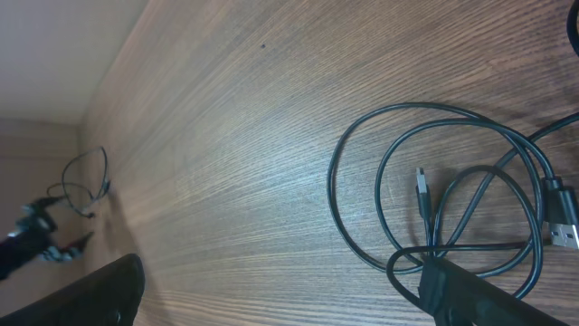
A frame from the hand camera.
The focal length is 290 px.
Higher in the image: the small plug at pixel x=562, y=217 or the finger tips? In the image, the small plug at pixel x=562, y=217 appears higher than the finger tips.
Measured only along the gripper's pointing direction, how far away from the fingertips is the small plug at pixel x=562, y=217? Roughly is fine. 4 centimeters ahead.
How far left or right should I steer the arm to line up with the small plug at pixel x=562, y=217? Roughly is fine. It's 13 centimeters right.
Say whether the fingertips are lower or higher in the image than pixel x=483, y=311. The fingertips are higher in the image.
